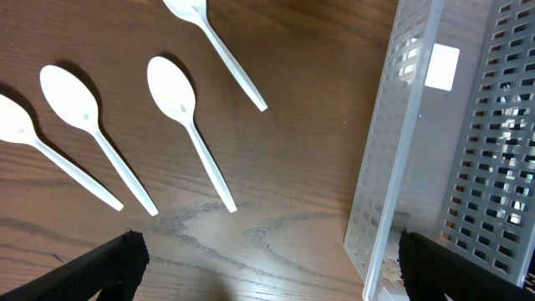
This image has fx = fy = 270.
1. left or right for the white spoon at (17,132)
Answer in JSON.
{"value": "left"}
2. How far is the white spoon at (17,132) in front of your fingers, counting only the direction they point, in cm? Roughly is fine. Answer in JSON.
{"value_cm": 16}
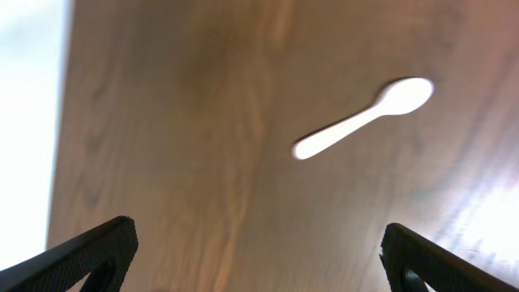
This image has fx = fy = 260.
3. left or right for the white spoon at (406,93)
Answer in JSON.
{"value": "right"}
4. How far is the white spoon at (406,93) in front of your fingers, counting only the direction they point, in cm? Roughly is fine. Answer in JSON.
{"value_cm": 21}
